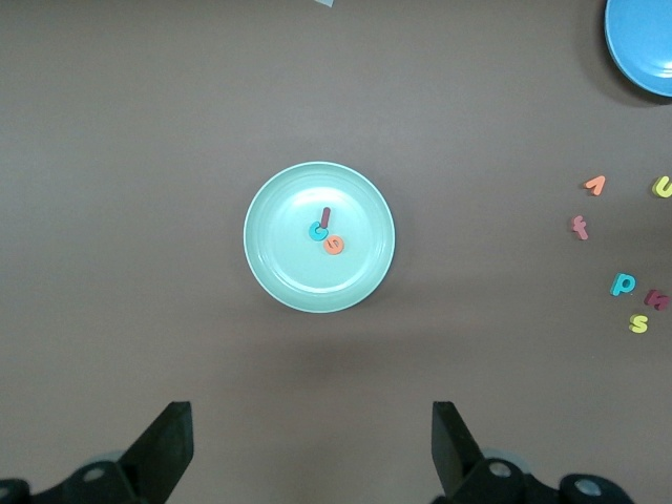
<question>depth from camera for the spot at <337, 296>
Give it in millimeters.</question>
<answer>That's 546 mm.</answer>
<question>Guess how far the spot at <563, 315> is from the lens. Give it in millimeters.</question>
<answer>557 mm.</answer>
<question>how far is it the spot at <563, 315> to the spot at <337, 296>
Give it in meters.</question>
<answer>Straight line: 0.31 m.</answer>
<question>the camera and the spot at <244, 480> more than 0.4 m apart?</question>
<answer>yes</answer>
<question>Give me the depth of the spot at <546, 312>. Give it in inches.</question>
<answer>Estimated at 22 in.</answer>
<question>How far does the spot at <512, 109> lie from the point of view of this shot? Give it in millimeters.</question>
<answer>Looks like 526 mm.</answer>
